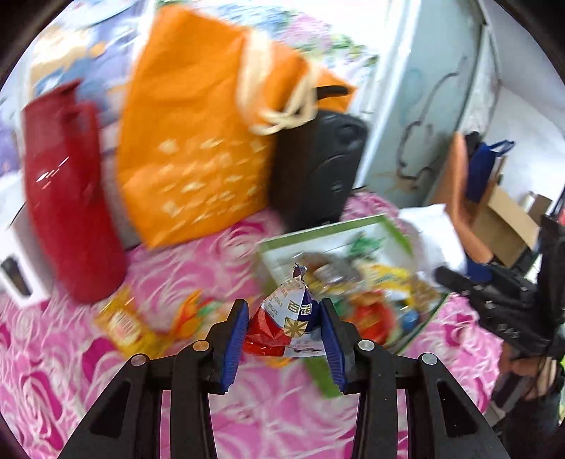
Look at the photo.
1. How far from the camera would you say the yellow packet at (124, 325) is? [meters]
0.176 metres.
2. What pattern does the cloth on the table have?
It has a pale swirling pattern on a pink background.
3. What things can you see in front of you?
I can see a red jug, an orange bag, a black speaker, a box of colourful packets and another gripper, on a pink patterned cloth.
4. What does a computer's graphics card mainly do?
Renders images for display
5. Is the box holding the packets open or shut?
It is open at the top, with the packets showing inside.
